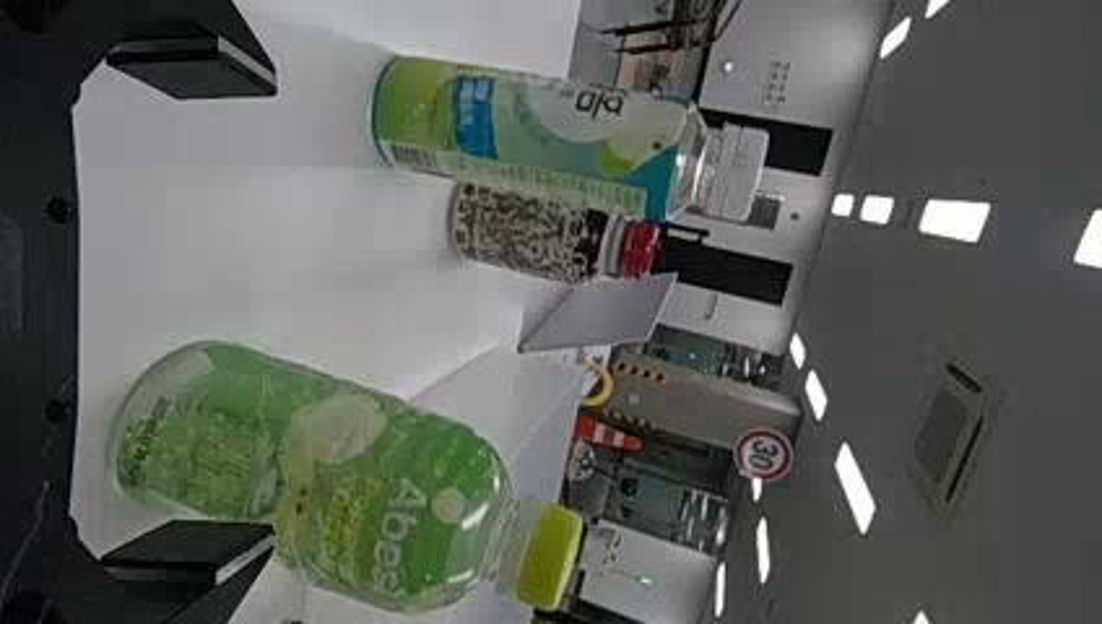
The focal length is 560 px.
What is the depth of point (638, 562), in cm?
849.2
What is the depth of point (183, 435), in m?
0.173
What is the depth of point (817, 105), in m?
7.204
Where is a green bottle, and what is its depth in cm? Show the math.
Location: (253, 440)
Endpoints: (121, 413), (572, 564)
Size in the image = √((572 - 121)² + (564 - 413)²) = 476 px
Actual size ≈ 15.1 cm
Distance = focal length · actual size / size in the image = 560 · 15.1 / 476 = 17.8 cm
